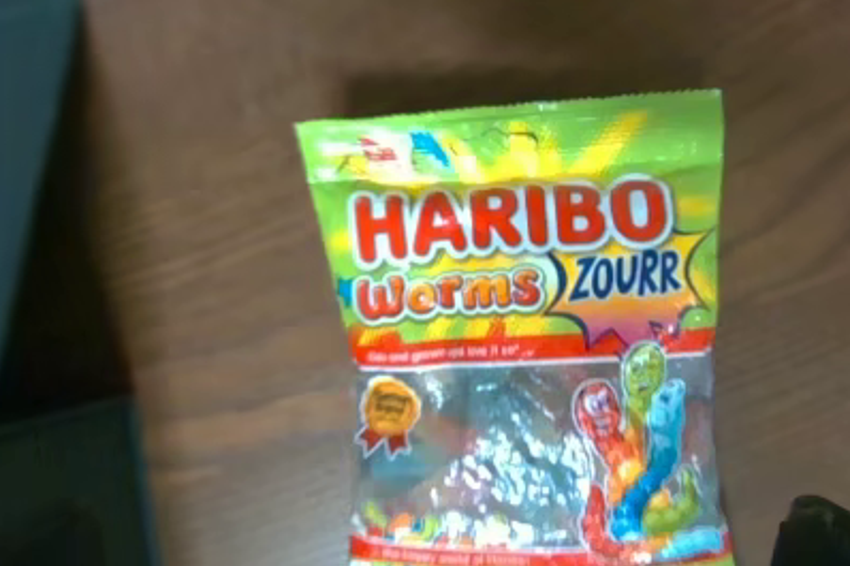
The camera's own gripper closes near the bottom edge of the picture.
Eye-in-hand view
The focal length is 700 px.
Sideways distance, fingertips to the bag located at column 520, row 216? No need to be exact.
3cm to the right
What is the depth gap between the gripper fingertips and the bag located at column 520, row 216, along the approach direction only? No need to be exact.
around 15cm
